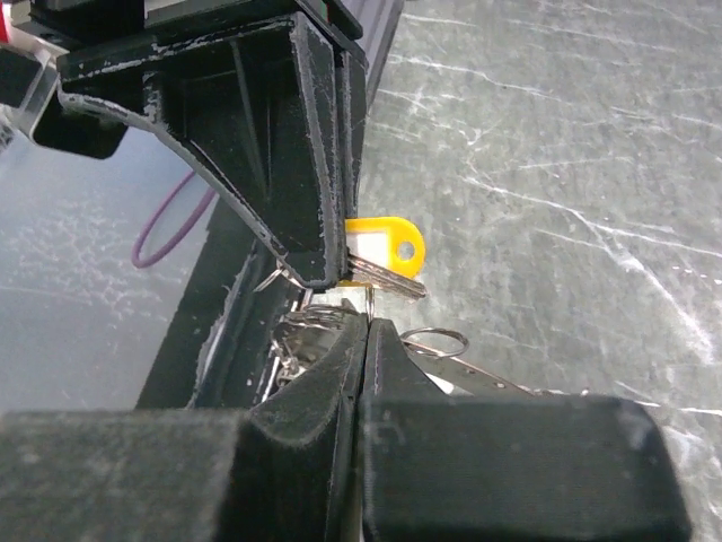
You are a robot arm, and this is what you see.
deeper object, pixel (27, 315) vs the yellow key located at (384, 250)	Pixel (27, 315).
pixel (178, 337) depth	45.1 centimetres.
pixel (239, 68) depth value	15.3 centimetres.
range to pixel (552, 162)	44.5 centimetres.
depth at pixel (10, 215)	61.5 centimetres.
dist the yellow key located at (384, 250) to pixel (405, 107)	41.9 centimetres.
